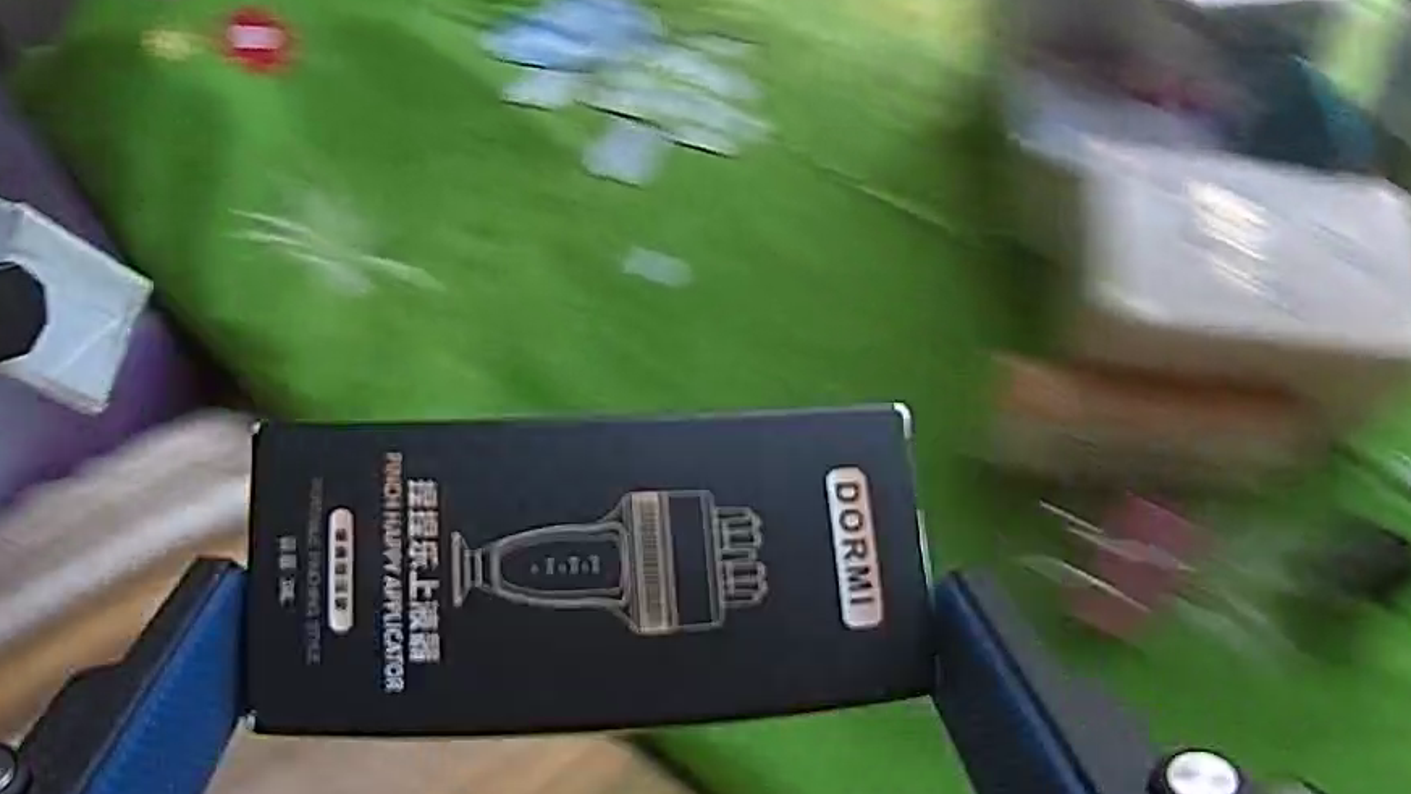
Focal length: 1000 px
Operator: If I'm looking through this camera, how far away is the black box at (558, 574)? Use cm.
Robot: Approximately 11.0 cm
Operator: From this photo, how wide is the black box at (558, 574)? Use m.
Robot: Approximately 0.036 m
